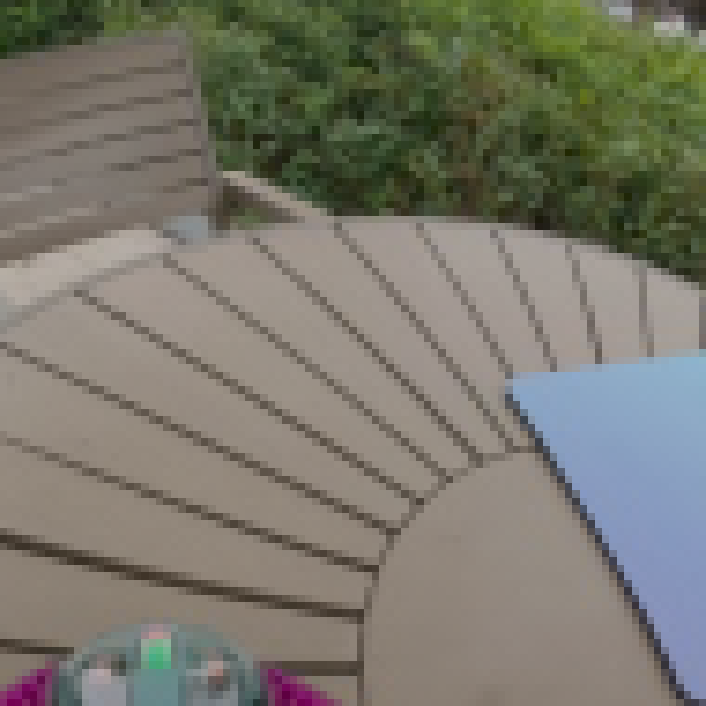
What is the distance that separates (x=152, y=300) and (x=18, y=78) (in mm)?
581

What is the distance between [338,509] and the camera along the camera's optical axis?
0.961 feet

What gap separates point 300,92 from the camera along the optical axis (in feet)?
7.417

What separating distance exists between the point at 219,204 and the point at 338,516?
0.763 meters

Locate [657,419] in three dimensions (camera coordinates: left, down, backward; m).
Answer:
(-0.195, 0.034, -0.372)

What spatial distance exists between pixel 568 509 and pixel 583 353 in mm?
148

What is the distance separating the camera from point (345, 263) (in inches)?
19.13

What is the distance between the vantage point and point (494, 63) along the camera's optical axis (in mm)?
1849

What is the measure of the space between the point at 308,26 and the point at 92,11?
1.424 meters

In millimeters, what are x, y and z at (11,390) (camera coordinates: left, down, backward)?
(191, 18, -331)

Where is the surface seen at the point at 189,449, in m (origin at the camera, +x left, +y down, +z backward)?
(0.080, 0.047, -0.311)

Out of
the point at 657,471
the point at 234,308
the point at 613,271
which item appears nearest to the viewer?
the point at 657,471

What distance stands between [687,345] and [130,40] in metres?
0.819

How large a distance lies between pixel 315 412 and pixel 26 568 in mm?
168

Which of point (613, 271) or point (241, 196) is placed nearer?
point (613, 271)

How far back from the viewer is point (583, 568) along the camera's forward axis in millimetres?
281

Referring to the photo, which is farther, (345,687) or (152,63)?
(152,63)

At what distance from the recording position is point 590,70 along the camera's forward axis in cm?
196.7

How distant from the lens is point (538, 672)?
9.24 inches

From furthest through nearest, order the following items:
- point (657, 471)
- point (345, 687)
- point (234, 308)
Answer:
1. point (234, 308)
2. point (657, 471)
3. point (345, 687)

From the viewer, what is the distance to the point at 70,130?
32.00 inches

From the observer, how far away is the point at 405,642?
240 mm

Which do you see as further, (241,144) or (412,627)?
(241,144)
